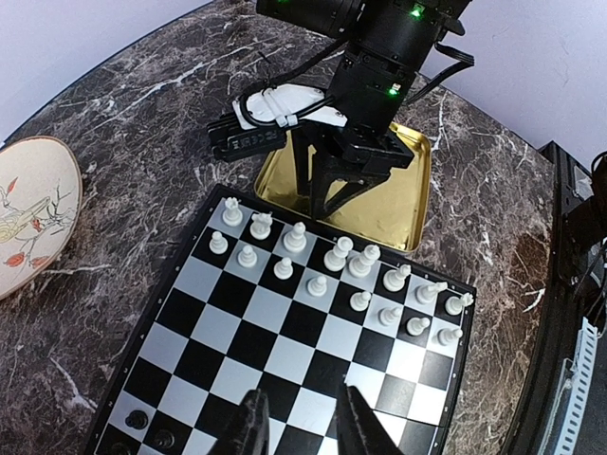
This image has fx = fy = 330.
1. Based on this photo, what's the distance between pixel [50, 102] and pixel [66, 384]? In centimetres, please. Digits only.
38.2
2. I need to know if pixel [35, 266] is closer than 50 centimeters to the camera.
Yes
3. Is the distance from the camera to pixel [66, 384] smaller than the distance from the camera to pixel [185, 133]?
Yes
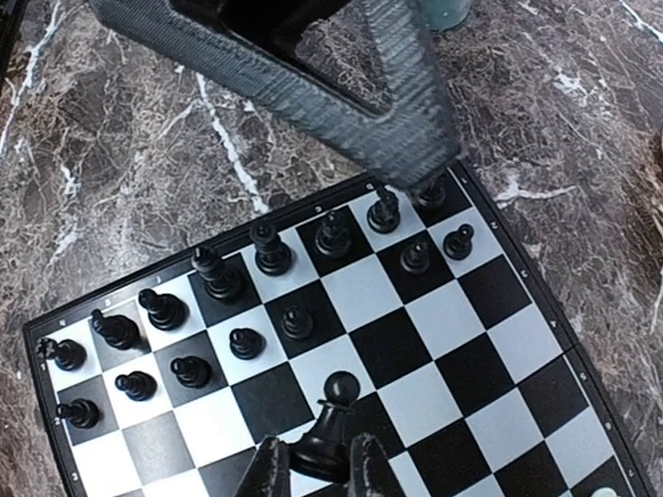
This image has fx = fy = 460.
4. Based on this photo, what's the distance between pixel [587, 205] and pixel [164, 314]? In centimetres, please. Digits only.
26.1
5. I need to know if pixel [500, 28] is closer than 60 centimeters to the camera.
Yes
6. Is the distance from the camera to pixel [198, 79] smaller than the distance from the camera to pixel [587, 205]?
No
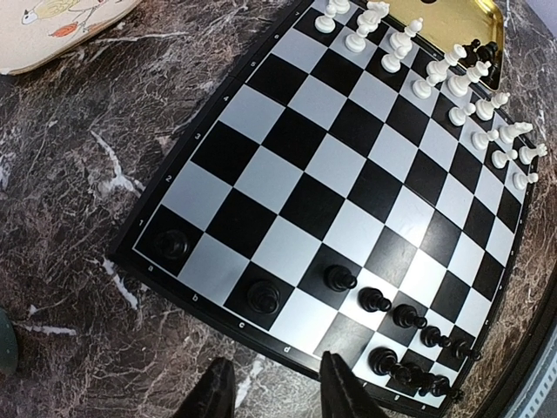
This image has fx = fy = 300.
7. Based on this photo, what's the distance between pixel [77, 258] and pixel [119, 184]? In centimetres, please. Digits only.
6.0
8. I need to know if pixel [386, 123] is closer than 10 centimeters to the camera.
No
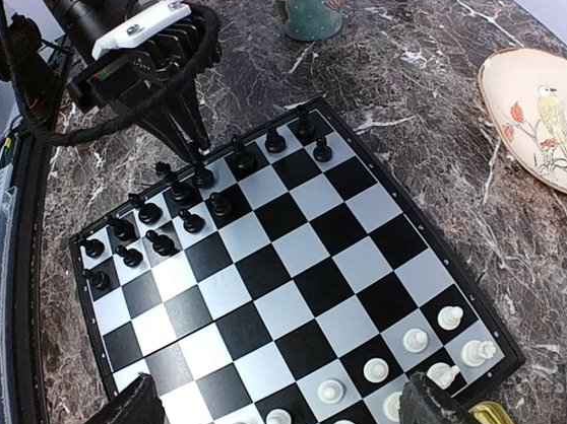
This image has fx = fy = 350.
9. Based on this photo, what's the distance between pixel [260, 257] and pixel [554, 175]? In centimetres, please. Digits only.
26.0
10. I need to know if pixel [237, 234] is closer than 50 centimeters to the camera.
Yes
